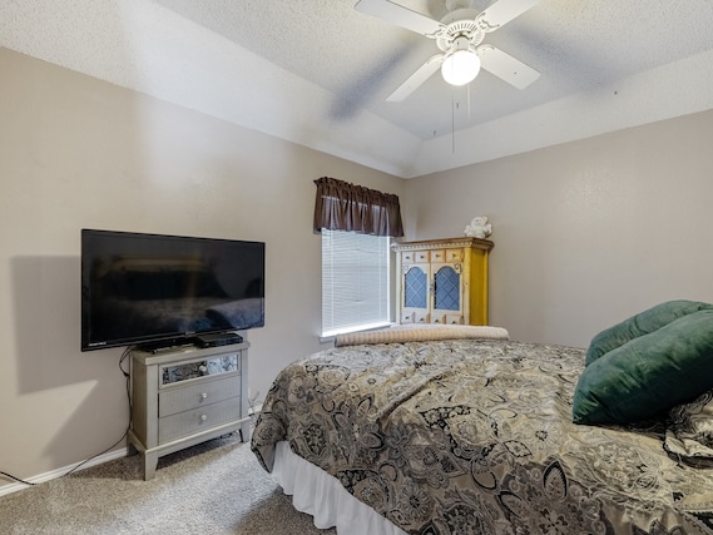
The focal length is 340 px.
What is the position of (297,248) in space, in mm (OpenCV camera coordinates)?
(-558, -181, 3272)

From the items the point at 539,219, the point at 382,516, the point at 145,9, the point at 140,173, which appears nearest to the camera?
the point at 382,516

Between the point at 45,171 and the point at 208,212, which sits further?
the point at 208,212

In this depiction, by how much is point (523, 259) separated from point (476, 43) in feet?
7.28

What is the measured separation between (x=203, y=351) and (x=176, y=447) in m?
0.59

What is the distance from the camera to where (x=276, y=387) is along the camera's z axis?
1.78 metres

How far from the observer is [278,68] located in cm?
257

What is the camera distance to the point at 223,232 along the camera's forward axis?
2794mm

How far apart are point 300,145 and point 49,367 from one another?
2486mm

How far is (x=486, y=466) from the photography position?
0.98 m

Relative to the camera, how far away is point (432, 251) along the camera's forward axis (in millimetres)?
3541

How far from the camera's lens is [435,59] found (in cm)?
184

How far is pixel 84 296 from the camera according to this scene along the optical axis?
1978 mm

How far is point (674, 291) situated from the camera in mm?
2591

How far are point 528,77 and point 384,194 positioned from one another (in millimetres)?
2179

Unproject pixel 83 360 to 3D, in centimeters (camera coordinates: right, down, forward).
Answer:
(-171, 58, 219)

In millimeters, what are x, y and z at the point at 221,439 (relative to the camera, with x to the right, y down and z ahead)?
(-997, 1275, 2544)

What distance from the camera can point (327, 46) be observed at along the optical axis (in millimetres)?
2297

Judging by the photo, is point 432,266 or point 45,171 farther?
point 432,266

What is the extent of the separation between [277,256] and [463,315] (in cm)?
188

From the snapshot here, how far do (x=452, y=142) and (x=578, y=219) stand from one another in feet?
4.99

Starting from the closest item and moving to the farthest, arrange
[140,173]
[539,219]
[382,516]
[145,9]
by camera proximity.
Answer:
[382,516] < [145,9] < [140,173] < [539,219]

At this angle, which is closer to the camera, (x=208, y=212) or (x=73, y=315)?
(x=73, y=315)
